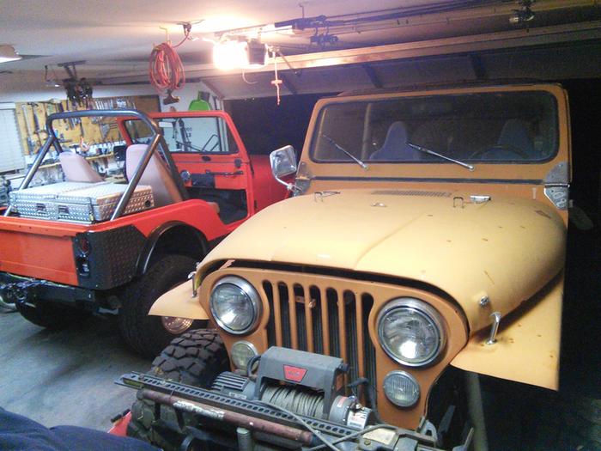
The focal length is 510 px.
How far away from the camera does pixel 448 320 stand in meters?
1.67

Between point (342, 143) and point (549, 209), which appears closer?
point (549, 209)

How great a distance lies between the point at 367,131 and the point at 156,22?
5.76 ft

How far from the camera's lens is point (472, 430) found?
74.0 inches

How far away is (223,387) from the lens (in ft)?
6.73

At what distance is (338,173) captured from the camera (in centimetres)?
317

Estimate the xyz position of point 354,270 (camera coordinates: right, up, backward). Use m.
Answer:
(0.19, -0.16, -1.79)

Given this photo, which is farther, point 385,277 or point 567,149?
point 567,149

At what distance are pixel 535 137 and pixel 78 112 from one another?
11.0 feet

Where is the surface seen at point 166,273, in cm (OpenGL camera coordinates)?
(-99, -36, -375)

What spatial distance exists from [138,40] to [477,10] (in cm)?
285

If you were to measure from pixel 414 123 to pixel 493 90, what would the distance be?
472mm

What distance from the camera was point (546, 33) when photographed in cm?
393

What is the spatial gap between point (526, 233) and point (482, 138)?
2.78 ft

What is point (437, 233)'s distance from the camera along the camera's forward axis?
2070 millimetres

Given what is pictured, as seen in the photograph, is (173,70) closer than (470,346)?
No

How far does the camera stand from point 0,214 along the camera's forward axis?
166 inches

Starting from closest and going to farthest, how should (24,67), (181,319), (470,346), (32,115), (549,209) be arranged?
(470,346) → (549,209) → (181,319) → (24,67) → (32,115)

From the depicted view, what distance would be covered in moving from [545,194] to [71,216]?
9.99 feet

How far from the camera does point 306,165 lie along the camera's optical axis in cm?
329

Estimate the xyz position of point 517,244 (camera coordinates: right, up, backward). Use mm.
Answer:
(899, -78, -2102)

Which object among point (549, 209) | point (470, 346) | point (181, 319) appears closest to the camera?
point (470, 346)

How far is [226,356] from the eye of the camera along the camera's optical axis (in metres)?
2.35
